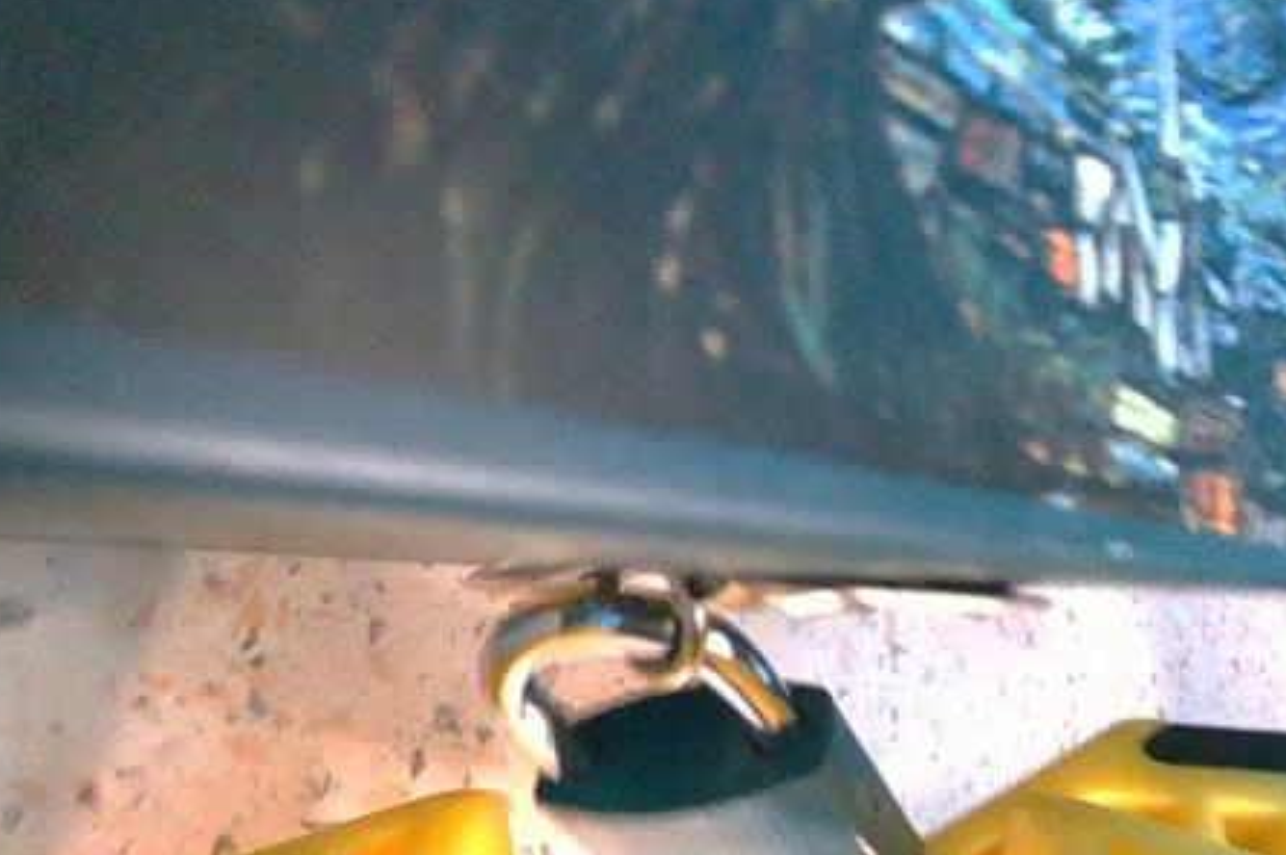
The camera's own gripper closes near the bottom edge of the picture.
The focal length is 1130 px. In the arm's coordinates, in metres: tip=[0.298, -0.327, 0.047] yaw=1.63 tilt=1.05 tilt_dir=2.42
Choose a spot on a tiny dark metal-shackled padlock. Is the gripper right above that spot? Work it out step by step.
Tiny dark metal-shackled padlock: at (729, 795)
Where the gripper would land: (754, 853)
Gap right in the image ≈ -0.010 m
Gap up in the image ≈ 0.006 m
Image right, in the arm's axes = (cos(yaw), sin(yaw)) = (cos(1.63), sin(1.63)) = (-0.059, 0.998)
Image up, in the arm's axes = (-sin(yaw), cos(yaw)) = (-0.998, -0.059)
Move = gap right * image right + gap up * image up = -0.010 * (-0.059, 0.998) + 0.006 * (-0.998, -0.059) = (-0.005, -0.010) m
Target = tip + move = (0.298, -0.327) + (-0.005, -0.010) = (0.293, -0.337) m
Length of the move = sqrt((-0.005)^2 + (-0.010)^2) = 0.011 m
Lined up (within 0.02 m)? 0.011 < 0.02, so yes
